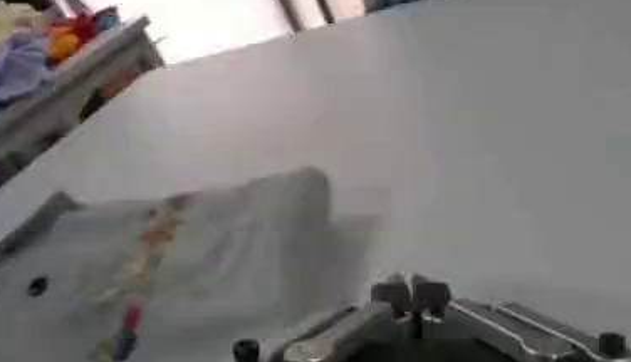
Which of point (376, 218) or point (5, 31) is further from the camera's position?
point (5, 31)

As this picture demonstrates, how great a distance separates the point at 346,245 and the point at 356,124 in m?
0.136

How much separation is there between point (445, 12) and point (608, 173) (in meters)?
0.310

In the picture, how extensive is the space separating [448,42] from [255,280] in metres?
0.279

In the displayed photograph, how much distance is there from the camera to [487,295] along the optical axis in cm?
23.5

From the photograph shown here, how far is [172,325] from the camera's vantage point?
30.4 cm

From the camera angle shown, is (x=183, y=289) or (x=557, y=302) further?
(x=183, y=289)

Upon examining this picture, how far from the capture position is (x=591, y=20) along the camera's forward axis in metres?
0.381

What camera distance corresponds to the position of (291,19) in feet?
7.729

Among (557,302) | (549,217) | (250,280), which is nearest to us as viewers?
(557,302)

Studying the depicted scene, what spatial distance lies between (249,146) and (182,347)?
21.6 centimetres

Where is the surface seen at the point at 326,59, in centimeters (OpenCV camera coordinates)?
(1.2, -12.2, 56.3)

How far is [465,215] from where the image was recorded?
0.927 ft

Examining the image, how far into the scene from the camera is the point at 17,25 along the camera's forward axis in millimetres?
1309

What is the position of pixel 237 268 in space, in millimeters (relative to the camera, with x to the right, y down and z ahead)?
(-40, 47, 306)

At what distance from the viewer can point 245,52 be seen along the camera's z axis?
71.3 cm

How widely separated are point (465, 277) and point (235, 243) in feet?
0.434

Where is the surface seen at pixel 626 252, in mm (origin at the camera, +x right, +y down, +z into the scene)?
(130, 30, 216)

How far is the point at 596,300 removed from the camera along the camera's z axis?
20.6 cm

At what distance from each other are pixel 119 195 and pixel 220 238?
0.226 metres

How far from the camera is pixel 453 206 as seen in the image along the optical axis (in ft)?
0.958

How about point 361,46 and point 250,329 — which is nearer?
point 250,329

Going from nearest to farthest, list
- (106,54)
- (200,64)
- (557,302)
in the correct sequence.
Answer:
(557,302) → (200,64) → (106,54)
